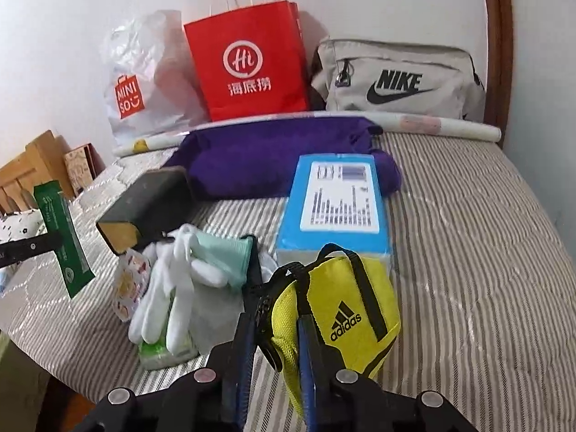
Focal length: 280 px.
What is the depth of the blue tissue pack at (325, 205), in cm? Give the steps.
Physical size ≈ 8.9 cm
Endpoints: (285, 204), (384, 208)
Size in pixels = √((384 - 285)² + (208 - 204)²) = 99 px
Depth = focal length × physical size / size in pixels = 280 × 8.9 / 99 = 25.2 cm
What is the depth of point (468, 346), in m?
0.183
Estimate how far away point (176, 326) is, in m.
0.200
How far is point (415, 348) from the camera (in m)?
0.194
